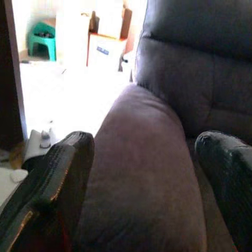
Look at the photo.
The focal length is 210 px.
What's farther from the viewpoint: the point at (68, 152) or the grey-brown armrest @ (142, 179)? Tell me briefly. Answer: The grey-brown armrest @ (142, 179) is deeper.
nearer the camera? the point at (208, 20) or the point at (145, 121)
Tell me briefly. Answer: The nearer one is the point at (145, 121).
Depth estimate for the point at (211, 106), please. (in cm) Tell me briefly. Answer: The point at (211, 106) sits about 77.0 centimetres away.
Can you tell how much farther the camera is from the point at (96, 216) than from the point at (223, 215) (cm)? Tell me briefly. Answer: The point at (96, 216) is 25.0 centimetres farther back.
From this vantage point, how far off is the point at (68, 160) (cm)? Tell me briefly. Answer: Looks like 6.9 centimetres.
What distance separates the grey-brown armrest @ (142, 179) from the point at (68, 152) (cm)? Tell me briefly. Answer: 32.2 centimetres or so.
